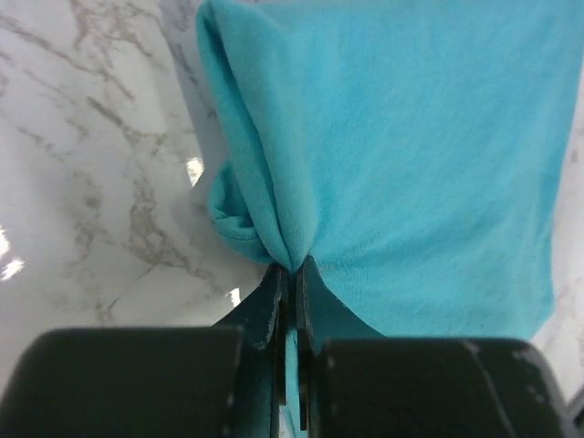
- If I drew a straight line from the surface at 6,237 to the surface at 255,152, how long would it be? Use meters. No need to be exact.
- Roughly 0.08 meters in a straight line.
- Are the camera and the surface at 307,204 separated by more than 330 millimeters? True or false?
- False.
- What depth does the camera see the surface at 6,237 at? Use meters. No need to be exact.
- It's roughly 0.10 meters from the lens.
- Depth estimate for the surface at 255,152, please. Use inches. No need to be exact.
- Looks like 5 inches.
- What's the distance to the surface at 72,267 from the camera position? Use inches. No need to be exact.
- Maybe 4 inches.
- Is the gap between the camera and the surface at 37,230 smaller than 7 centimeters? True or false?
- False.
